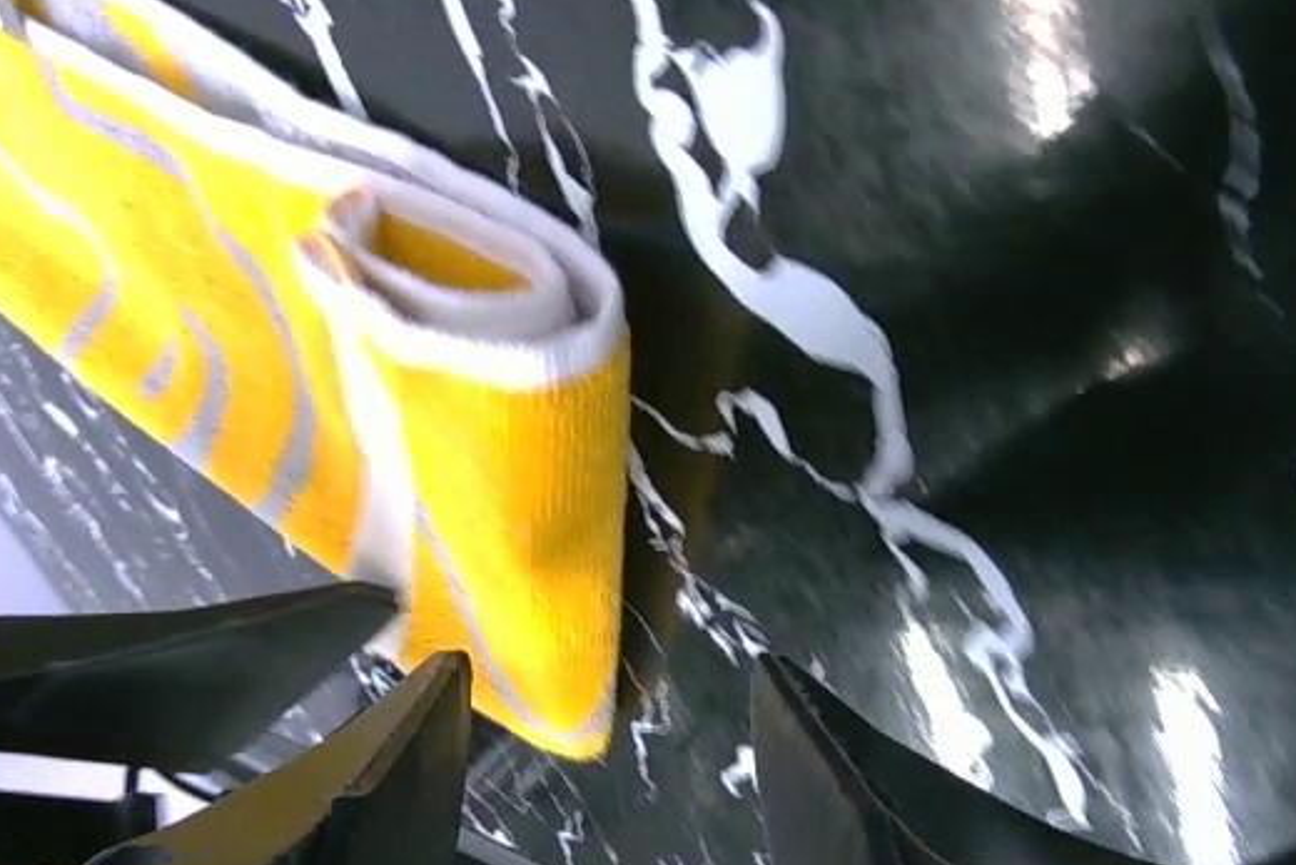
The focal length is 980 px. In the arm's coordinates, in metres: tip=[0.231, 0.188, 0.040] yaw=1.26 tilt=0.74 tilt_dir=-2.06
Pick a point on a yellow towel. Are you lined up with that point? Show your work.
Yellow towel: pixel (370, 340)
Spot straight below the gripper: (738, 559)
Error right in the image ~ -0.044 m
Error up in the image ~ 0.040 m
Image right, in the arm's axes = (cos(yaw), sin(yaw)) = (cos(1.26), sin(1.26)) = (0.306, 0.952)
Image up, in the arm's axes = (-sin(yaw), cos(yaw)) = (-0.952, 0.306)
Move = error right * image right + error up * image up = -0.044 * (0.306, 0.952) + 0.040 * (-0.952, 0.306) = (-0.052, -0.030) m
Target = tip + move = (0.231, 0.188) + (-0.052, -0.030) = (0.179, 0.158) m
Distance to move = sqrt((-0.052)**2 + (-0.030)**2) = 0.060 m
Lined up (within 0.02 m)? 0.060 >= 0.02, so no
